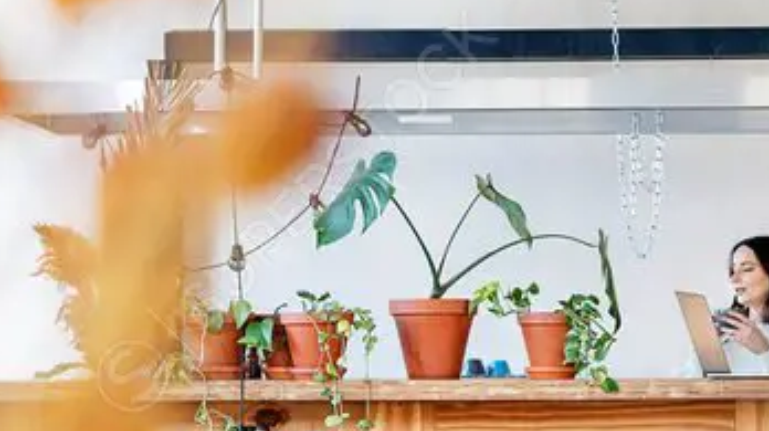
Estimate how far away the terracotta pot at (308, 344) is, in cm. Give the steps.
Edge pixels: (277, 326), (350, 326)
True size: about 15.3 cm
Size in pixels = 350 - 277 = 73 px
Focal length: about 2120 px
Distance = focal length * true size / size in pixels = 2120 * 15.3 / 73 = 444.3 cm
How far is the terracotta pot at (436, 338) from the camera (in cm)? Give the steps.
Edge pixels: (390, 313), (473, 313)
True size: about 17.9 cm
Size in pixels = 473 - 390 = 83 px
Distance = focal length * true size / size in pixels = 2120 * 17.9 / 83 = 457.2 cm
